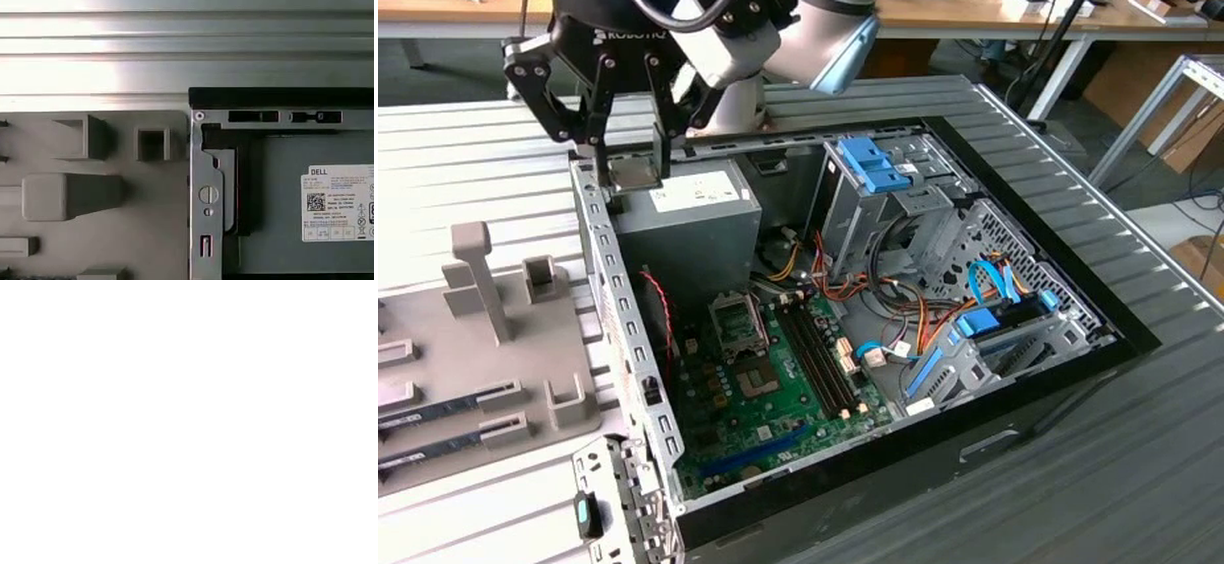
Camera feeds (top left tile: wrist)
Does point (332, 203) fall at a range of less than 30 cm from the camera? Return a boolean.
=> true
depth from camera for point (148, 3)
Use centimeters.
=> 40.6
Estimate depth: point (60, 120). Use centimeters.
=> 36.2
